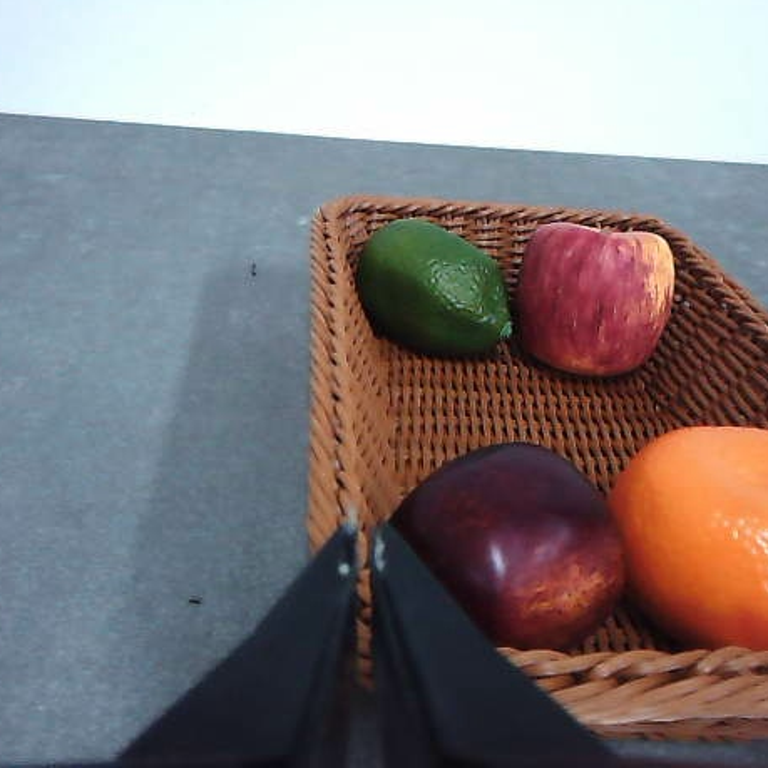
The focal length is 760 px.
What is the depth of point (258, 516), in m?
0.292
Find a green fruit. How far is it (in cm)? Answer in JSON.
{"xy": [434, 290], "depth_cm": 34.9}
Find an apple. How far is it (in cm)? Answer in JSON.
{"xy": [596, 286], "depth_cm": 33.2}
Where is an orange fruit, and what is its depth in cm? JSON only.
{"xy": [753, 541], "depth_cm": 20.8}
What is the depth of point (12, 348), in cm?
37.1
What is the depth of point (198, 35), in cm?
65.1
